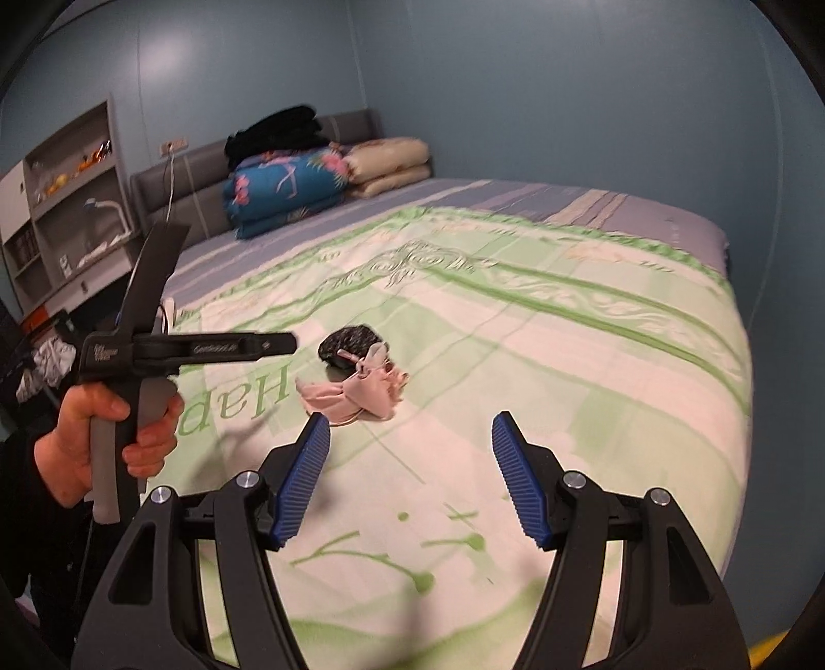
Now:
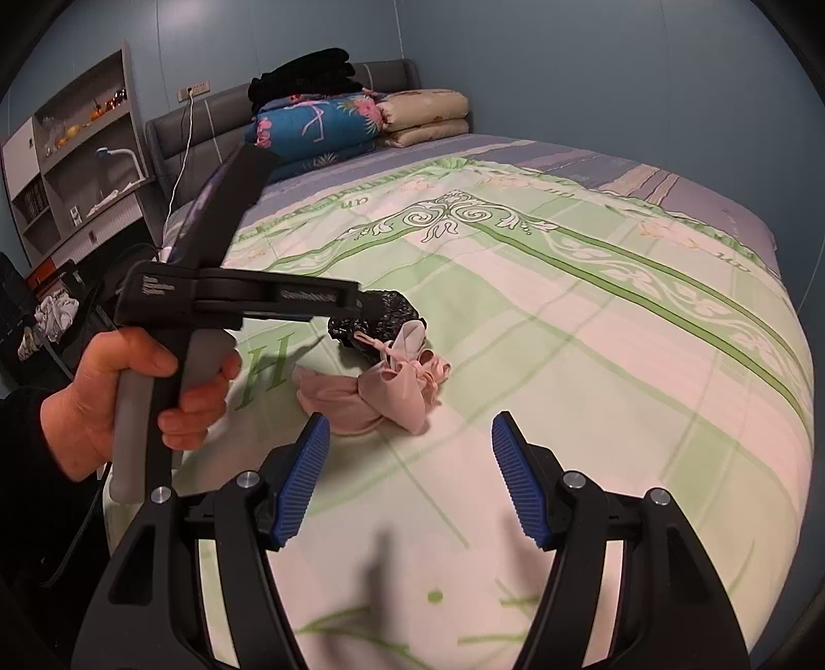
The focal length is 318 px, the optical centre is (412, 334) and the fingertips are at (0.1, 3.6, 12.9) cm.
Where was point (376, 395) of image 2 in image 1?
[356, 394]
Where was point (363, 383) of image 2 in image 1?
[346, 386]
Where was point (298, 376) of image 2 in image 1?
[299, 385]
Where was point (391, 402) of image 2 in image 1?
[365, 395]
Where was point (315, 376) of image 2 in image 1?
[311, 385]
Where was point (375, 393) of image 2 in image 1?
[355, 393]
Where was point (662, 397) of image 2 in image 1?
[569, 378]
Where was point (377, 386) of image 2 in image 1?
[356, 387]
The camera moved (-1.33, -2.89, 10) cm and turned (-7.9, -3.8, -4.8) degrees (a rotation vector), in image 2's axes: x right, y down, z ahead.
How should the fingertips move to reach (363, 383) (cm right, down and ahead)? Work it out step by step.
In image 1: (346, 386)
Lens distortion: small
With the camera's turn undone = (346, 386) rotated by (7.9, 3.8, 4.8) degrees = (366, 337)
Shift in y = 337 − 383 = -46 px
Pixels from centre = 337 − 334 = 3 px
Depth = (focal length × move down − pixels from centre × move ahead) ÷ shift = (318 × (-2.89) − 3 × 10) ÷ (-46) = (-919.02 − 30) ÷ (-46) = -949.02 ÷ (-46) = 20.6 cm
Right of the camera = (x − centre x) × depth ÷ focal length = (363 − 412) × 20.6 ÷ 318 = -3.2 cm
Down from the camera = (y − centre y) × depth ÷ focal length = (383 − 334) × 20.6 ÷ 318 = 3.2 cm
Offset = (right, down, depth) − fingertips = (-3.2, 3.2, 20.6) − (0.1, 3.6, 12.9) = (-3.3, -0.4, 7.7) cm
Would the fingertips close on that exact spot? no
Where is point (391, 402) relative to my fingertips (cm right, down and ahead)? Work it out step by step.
In image 1: (365, 395)
Lens distortion: small
With the camera's turn undone = (365, 395) rotated by (7.9, 3.8, 4.8) degrees = (384, 347)
Shift in y = 347 − 402 = -55 px
Pixels from centre = 347 − 334 = 13 px
Depth = (focal length × move down − pixels from centre × move ahead) ÷ shift = (318 × (-2.89) − 13 × 10) ÷ (-55) = (-919.02 − 130) ÷ (-55) = -1049.02 ÷ (-55) = 19.1 cm
Right of the camera = (x − centre x) × depth ÷ focal length = (391 − 412) × 19.1 ÷ 318 = -1.3 cm
Down from the camera = (y − centre y) × depth ÷ focal length = (402 − 334) × 19.1 ÷ 318 = 4.1 cm
Offset = (right, down, depth) − fingertips = (-1.3, 4.1, 19.1) − (0.1, 3.6, 12.9) = (-1.4, 0.5, 6.2) cm
Would the fingertips close on that exact spot? no
